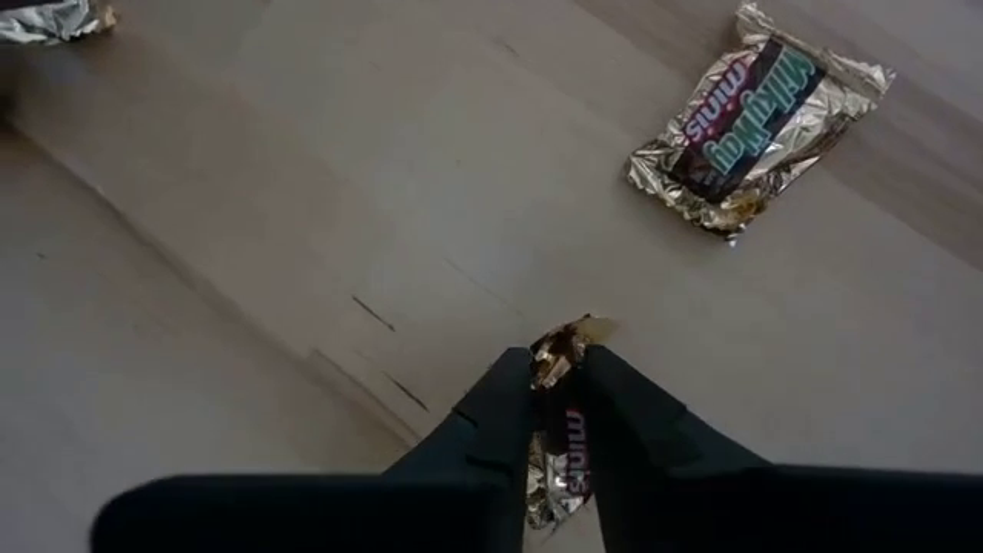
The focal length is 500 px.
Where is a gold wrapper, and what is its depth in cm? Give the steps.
Location: (784, 92)
Endpoints: (688, 218), (815, 46)
Size in pixels = sqrt((815 - 688)^2 + (218 - 46)^2) = 214 px
True size: about 4.7 cm
Depth = focal length * true size / size in pixels = 500 * 4.7 / 214 = 11.0 cm
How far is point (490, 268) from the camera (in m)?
0.124
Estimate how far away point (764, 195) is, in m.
0.108
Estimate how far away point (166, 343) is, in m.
0.133
